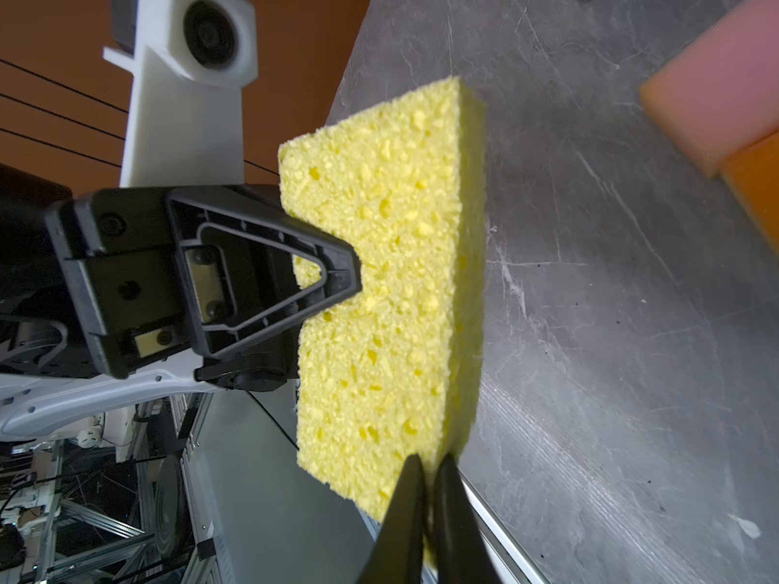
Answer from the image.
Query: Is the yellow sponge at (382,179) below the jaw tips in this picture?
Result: no
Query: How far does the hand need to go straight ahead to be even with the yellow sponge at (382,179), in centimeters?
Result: 4 centimeters
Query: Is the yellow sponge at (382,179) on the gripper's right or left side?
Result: left
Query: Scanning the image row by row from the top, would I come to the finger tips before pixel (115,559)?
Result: yes
